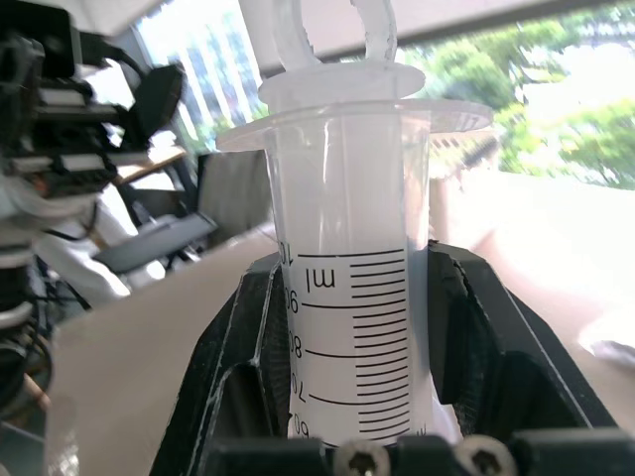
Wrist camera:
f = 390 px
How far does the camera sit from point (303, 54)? About 8.2cm
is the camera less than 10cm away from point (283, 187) Yes
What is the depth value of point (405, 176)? About 7.7cm
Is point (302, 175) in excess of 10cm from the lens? No
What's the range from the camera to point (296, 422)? About 9.0cm
